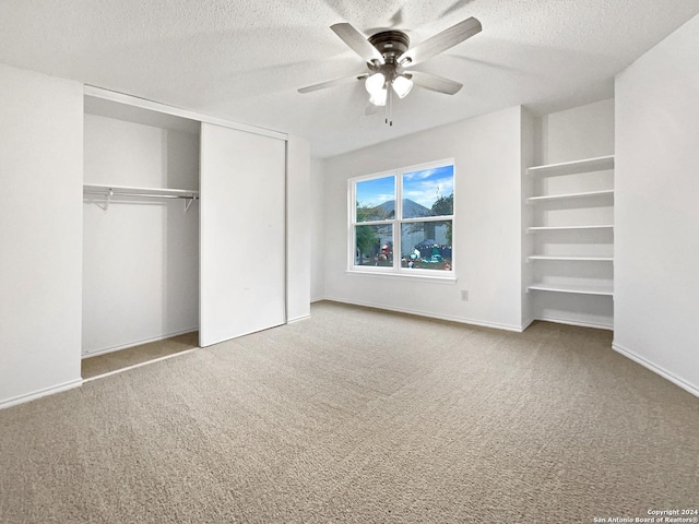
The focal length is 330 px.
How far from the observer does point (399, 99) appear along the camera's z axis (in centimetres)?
336

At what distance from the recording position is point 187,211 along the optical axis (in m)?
3.98

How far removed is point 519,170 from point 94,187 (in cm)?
435

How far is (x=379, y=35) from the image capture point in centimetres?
222

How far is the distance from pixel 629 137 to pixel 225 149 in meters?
3.91

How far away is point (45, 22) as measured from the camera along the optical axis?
1981 mm

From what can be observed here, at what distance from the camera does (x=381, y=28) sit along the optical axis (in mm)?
2199

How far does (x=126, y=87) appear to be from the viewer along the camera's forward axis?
2.84 m

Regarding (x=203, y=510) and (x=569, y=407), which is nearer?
(x=203, y=510)

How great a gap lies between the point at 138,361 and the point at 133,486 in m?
1.87

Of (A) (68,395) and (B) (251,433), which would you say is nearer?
(B) (251,433)

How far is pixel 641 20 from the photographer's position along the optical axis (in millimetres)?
2146

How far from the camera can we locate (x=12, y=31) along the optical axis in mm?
2020

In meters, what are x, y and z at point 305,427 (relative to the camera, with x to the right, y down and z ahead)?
(-0.27, 0.99, 1.98)

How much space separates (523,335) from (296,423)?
2.76m

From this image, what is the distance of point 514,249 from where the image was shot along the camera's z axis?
3752 millimetres

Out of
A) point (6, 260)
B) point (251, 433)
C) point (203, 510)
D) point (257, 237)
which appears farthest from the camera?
point (257, 237)

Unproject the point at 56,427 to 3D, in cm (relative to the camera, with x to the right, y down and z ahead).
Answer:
(-179, 101, 201)

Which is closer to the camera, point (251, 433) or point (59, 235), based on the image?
point (251, 433)

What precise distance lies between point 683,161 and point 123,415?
4196mm

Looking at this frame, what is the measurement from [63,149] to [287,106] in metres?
1.93

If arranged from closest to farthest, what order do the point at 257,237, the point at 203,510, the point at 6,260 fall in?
the point at 203,510, the point at 6,260, the point at 257,237

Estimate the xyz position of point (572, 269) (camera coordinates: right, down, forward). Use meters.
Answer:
(2.65, 0.08, 3.90)
